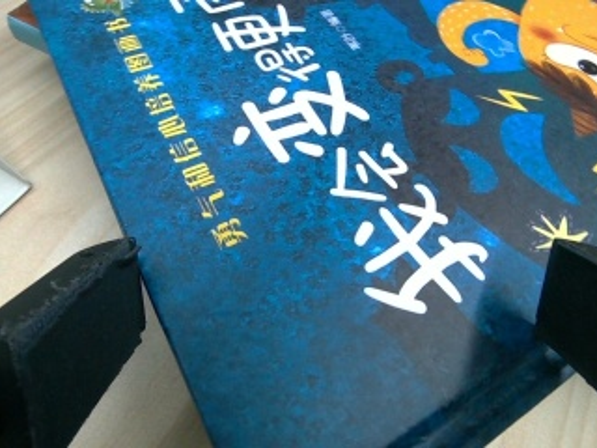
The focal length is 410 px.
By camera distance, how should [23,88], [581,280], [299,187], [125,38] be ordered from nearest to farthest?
[581,280]
[299,187]
[125,38]
[23,88]

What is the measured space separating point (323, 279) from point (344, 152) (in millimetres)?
36

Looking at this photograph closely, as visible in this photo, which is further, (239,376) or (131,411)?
(131,411)

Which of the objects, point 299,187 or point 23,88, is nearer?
point 299,187

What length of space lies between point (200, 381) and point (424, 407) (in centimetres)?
4.3

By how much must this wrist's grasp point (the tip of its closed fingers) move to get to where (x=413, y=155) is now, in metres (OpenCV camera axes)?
(0.020, -0.026, -0.005)

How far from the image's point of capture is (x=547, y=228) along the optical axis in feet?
0.33

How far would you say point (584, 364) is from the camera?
0.07 meters

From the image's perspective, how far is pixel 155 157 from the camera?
0.326 feet

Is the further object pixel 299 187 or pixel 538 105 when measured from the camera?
pixel 538 105

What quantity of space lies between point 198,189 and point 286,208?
0.02 m

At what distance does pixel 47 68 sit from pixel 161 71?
9.1 centimetres

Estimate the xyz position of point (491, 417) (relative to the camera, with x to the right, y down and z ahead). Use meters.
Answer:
(0.038, 0.038, 0.078)

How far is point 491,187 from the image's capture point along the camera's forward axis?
0.11 meters

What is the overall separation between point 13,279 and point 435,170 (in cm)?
13.4

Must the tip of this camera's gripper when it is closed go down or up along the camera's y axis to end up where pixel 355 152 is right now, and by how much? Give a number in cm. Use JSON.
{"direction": "up", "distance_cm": 2.6}

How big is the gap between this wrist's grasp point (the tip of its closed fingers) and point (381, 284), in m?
0.03

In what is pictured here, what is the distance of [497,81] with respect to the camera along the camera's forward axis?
137 mm

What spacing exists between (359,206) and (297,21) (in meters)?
0.08

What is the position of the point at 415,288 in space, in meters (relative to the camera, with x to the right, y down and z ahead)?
(0.026, 0.014, 0.089)

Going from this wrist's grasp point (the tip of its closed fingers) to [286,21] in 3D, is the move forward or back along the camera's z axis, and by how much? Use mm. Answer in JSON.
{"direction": "forward", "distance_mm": 27}

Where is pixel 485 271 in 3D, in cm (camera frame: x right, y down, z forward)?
(4.4, 1.1, 9.3)

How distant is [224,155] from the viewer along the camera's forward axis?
0.10m

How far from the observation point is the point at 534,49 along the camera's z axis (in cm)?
15.3

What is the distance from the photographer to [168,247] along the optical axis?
8.8cm

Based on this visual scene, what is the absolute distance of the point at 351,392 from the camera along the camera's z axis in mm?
77

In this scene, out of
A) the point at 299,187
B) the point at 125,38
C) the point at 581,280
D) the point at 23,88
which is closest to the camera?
the point at 581,280
